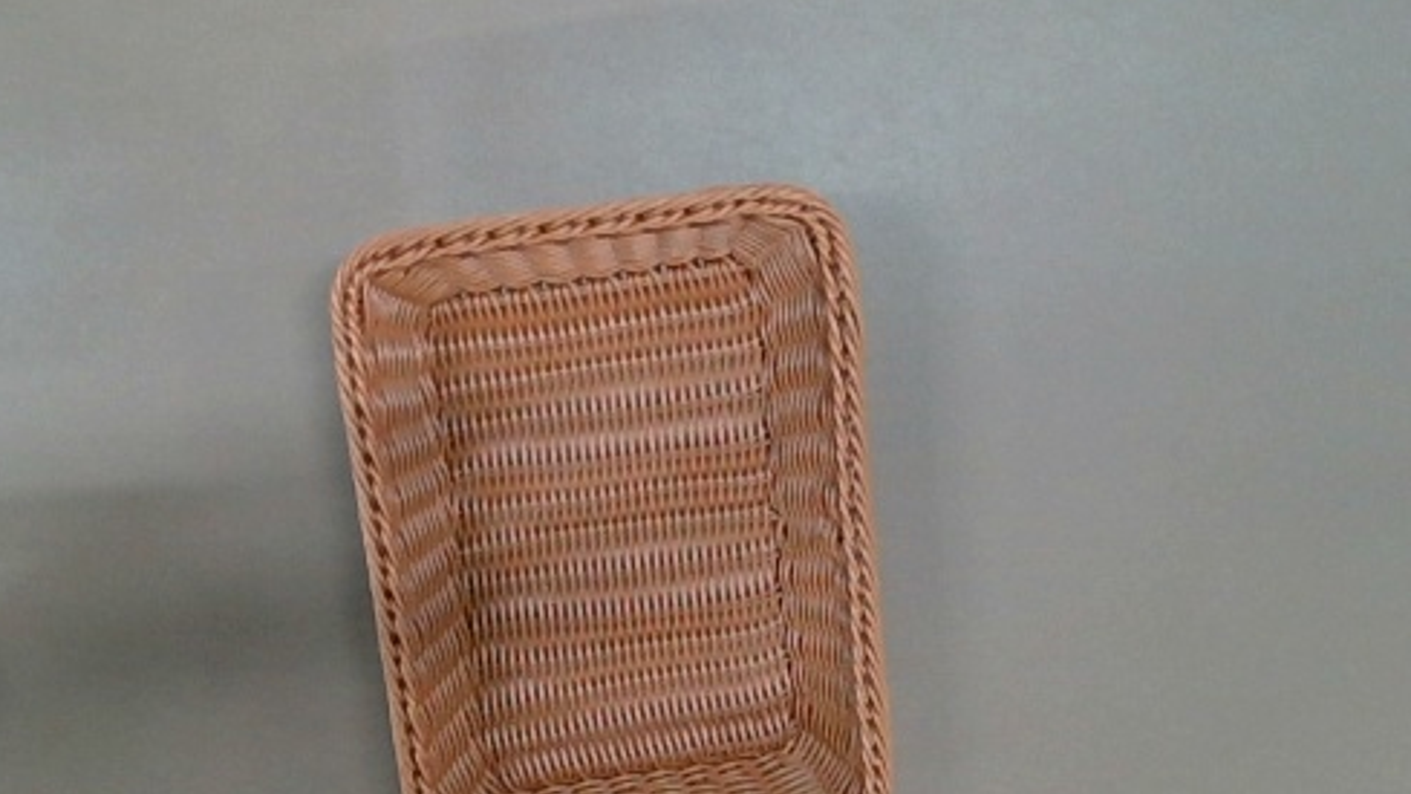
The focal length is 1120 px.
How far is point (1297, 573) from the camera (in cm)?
59.9
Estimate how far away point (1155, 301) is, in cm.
57.6
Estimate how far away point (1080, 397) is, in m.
0.585
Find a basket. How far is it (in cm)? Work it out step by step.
Pixel: (601, 220)
Edges: (371, 578), (869, 514)
Span in the image = sqrt((869 - 371)^2 + (578 - 514)^2) = 502 px
True span: about 24.2 cm
Distance = focal length * true span / span in the image = 1120 * 24.2 / 502 = 54.0 cm
